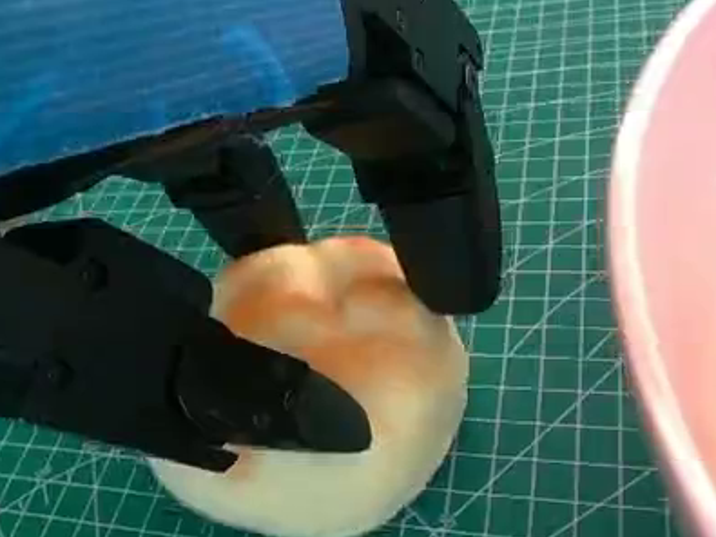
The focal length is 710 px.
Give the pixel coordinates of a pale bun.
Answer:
(354,487)

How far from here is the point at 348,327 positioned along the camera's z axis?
0.497ft

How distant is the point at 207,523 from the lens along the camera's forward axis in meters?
0.182

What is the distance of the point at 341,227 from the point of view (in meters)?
0.247

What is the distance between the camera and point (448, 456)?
17.7cm

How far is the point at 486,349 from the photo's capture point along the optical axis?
195 millimetres

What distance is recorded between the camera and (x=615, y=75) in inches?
10.11

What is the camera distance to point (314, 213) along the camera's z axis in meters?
0.254
